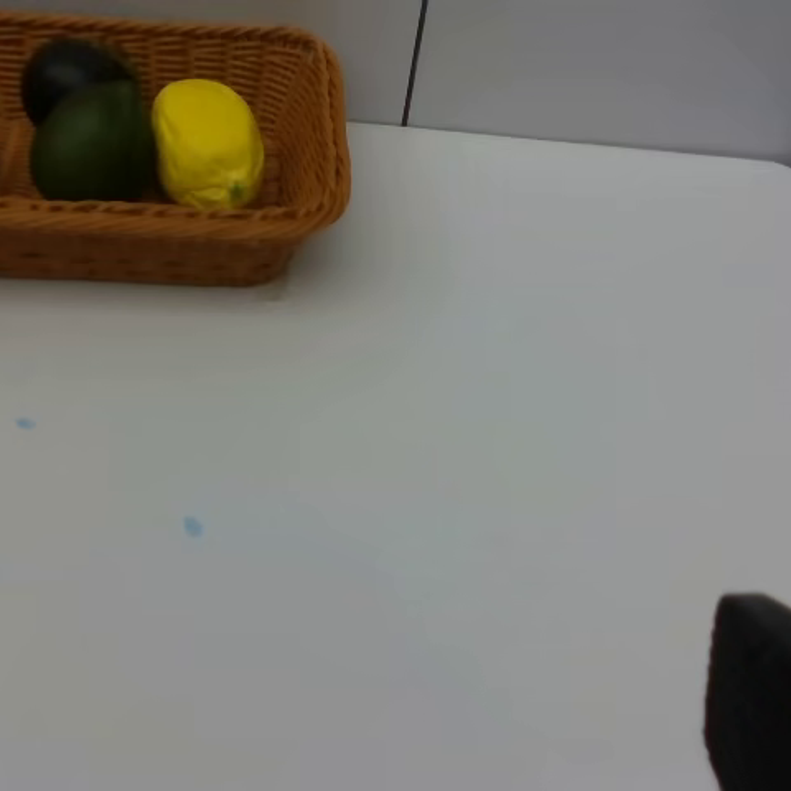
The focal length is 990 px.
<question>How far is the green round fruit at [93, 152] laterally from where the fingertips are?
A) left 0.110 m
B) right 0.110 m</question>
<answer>A</answer>
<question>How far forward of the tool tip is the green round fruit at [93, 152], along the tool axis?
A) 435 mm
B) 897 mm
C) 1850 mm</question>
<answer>A</answer>
